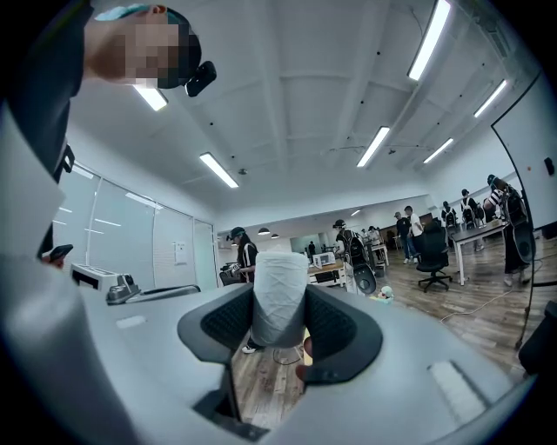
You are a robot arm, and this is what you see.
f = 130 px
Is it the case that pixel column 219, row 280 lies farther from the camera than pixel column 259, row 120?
Yep
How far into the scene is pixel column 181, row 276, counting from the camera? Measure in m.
Roughly 2.13 metres.
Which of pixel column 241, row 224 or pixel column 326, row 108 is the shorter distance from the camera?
It's pixel column 326, row 108.
